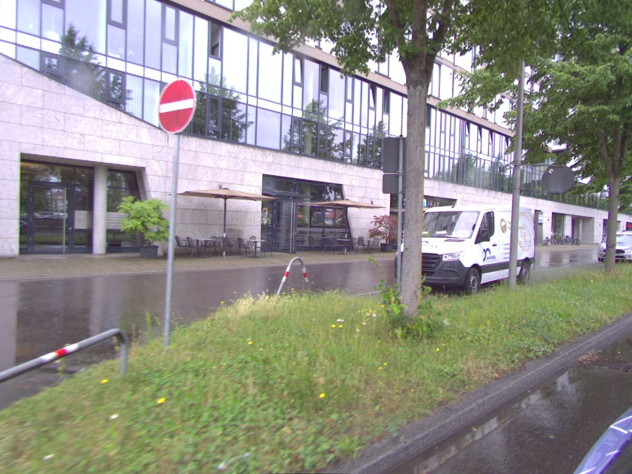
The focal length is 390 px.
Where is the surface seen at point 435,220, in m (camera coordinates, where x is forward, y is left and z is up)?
(11.72, -3.54, 0.47)

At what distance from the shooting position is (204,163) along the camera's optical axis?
16.9m

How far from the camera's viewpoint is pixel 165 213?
52.0 ft

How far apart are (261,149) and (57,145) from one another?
8.36 metres

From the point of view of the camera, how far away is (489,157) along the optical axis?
34374 mm

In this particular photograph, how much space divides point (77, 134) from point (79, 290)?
7.84 meters

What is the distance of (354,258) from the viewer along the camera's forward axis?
59.0ft

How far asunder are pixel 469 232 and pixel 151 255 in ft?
36.3

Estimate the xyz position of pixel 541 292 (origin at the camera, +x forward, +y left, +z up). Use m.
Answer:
(7.47, -4.22, -1.00)

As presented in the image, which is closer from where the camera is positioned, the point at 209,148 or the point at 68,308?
the point at 68,308

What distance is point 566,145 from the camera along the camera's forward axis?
42.6 ft

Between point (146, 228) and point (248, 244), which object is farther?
point (248, 244)

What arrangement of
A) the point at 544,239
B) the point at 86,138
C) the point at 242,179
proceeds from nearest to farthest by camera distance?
1. the point at 86,138
2. the point at 242,179
3. the point at 544,239

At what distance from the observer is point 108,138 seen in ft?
47.1

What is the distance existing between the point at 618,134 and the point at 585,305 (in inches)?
337

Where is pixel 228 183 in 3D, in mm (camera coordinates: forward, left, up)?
(17677, 4003, 2325)

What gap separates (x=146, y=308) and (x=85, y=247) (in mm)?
3974

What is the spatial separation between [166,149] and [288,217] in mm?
8020

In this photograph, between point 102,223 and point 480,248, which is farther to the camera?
point 102,223

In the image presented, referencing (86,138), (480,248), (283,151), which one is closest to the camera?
(480,248)

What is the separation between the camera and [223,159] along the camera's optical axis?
1749 cm

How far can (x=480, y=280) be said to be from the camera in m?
9.82

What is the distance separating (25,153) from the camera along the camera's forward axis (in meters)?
13.0
